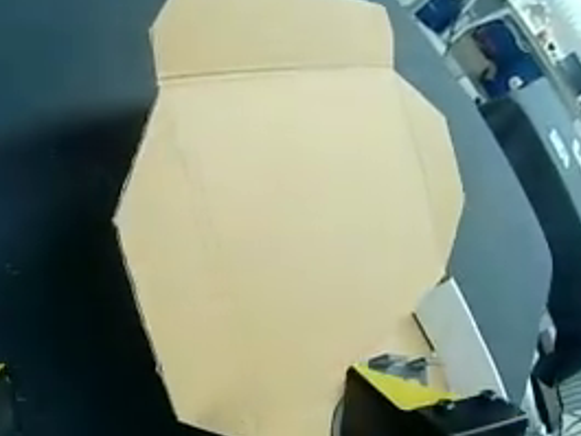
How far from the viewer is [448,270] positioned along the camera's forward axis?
394 mm

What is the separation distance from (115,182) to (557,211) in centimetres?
114.9

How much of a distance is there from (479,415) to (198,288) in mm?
94

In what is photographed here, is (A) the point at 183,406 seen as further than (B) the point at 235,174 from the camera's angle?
No

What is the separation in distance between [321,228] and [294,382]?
0.065m

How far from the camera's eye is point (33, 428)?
143 millimetres

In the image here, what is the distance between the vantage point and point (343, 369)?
20.4 centimetres

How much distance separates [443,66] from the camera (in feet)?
2.217

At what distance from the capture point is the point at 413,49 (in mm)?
614

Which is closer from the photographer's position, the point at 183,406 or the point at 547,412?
the point at 183,406

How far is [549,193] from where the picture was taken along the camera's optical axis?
3.458 feet

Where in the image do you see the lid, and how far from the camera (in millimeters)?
(292, 180), 187 millimeters

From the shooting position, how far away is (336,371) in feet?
0.659

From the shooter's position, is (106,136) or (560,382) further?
(560,382)

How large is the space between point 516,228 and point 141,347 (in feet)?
1.788

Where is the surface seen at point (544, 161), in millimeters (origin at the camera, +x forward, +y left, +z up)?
(1037, -654, 137)

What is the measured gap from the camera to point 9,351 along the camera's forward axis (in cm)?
14.9

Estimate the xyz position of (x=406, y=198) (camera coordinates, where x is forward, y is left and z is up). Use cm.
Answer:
(26.6, -6.9, 1.1)
